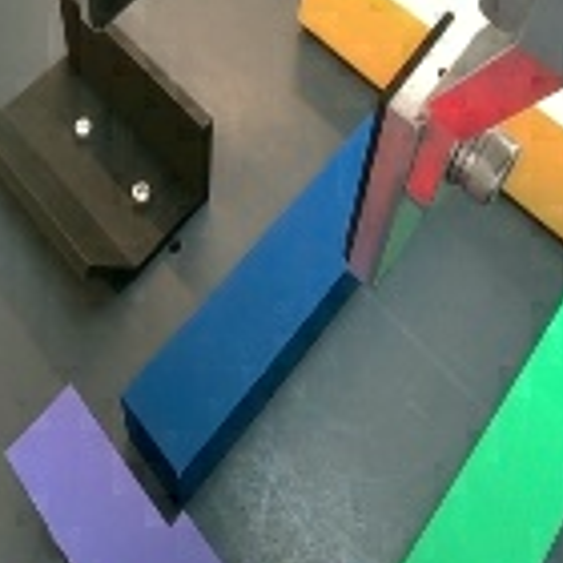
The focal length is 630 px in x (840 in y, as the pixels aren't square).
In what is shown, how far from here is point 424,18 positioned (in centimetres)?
35.1

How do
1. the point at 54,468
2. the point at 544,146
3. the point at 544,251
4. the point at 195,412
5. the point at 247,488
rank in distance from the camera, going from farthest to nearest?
the point at 544,251 → the point at 544,146 → the point at 247,488 → the point at 195,412 → the point at 54,468

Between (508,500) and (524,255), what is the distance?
12.9 cm

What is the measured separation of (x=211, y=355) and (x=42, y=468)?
83mm

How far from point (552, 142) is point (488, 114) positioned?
25.4 cm

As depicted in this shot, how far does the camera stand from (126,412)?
269 mm

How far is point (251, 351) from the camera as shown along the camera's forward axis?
0.911 feet

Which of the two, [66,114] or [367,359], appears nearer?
[367,359]

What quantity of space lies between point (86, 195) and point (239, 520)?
156 mm

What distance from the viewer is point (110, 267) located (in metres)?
0.302

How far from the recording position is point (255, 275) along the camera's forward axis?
0.961ft

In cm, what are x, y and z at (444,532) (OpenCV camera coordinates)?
(6.2, 7.3, 25.7)

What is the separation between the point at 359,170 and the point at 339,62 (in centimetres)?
10.7

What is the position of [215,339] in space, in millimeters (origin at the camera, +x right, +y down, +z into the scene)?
(-30, 19, 278)

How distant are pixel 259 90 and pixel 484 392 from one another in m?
0.184

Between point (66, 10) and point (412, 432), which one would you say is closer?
point (412, 432)

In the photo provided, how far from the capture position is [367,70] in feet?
1.295

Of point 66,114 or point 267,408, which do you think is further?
point 66,114

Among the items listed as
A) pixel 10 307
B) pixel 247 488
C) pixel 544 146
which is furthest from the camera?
pixel 544 146

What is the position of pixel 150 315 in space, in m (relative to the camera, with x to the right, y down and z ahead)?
(-0.068, 0.013, 0.319)

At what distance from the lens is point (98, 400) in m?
0.299

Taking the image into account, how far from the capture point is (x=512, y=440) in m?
0.276

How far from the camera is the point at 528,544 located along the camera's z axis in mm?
260
